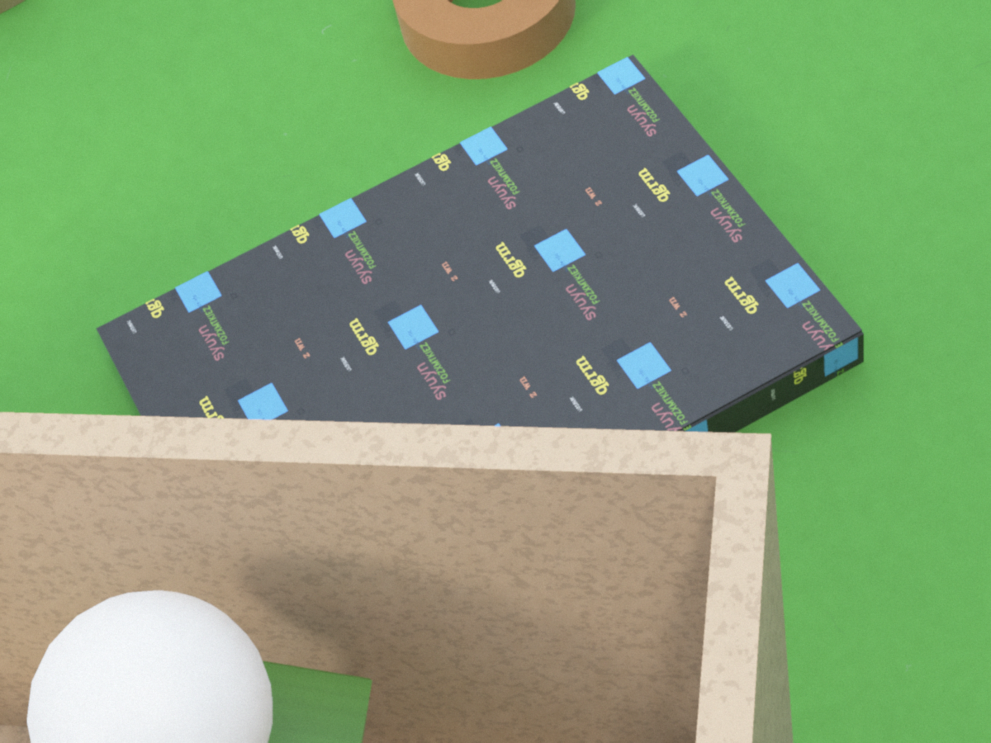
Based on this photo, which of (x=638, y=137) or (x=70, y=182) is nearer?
(x=638, y=137)

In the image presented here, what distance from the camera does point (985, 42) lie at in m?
0.705

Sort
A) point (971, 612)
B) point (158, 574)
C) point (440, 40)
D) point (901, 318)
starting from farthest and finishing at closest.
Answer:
point (440, 40) → point (901, 318) → point (971, 612) → point (158, 574)

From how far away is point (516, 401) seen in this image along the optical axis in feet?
2.065

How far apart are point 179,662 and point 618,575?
106mm

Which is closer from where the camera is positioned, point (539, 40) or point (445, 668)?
point (445, 668)

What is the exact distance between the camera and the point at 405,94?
0.734m

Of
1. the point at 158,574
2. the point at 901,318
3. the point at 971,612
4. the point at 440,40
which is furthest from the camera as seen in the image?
the point at 440,40

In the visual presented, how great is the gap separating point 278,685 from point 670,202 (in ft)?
0.810

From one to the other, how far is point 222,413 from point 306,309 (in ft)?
0.155

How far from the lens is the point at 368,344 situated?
651 mm

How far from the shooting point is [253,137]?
0.734 metres

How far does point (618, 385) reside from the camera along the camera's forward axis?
62.7 cm

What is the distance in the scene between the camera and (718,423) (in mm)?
621

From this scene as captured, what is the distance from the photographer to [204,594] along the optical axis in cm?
51.1

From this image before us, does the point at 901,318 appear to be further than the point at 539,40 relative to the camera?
No

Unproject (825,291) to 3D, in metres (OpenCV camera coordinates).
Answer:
(0.107, -0.026, 0.635)

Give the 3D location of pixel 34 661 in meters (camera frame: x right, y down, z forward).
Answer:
(-0.132, 0.083, 0.563)

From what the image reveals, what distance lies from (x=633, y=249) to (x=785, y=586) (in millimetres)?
128

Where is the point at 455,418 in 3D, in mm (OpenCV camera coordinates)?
(-13, 15, 629)

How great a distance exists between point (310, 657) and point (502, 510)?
0.357 feet

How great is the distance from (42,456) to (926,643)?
27.0 cm

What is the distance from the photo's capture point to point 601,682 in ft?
1.722
